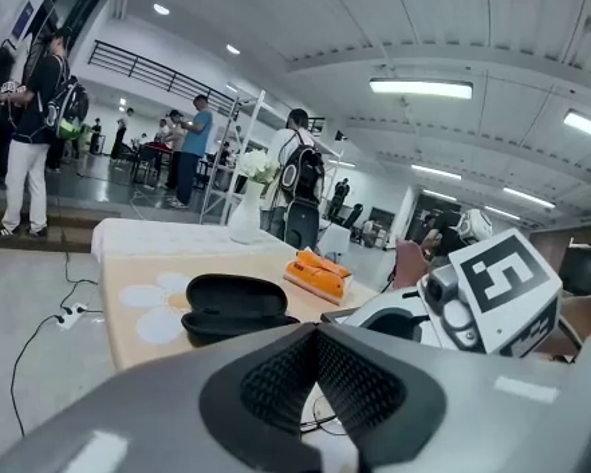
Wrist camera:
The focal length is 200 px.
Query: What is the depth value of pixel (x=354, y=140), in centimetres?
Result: about 422.4 cm
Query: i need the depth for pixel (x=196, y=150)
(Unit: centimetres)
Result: about 243.5 cm
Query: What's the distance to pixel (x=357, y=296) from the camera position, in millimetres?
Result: about 525 mm
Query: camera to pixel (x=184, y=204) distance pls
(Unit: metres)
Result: about 2.713 m
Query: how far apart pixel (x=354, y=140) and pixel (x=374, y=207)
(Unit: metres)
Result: about 1.661 m
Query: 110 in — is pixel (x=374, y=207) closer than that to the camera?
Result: no
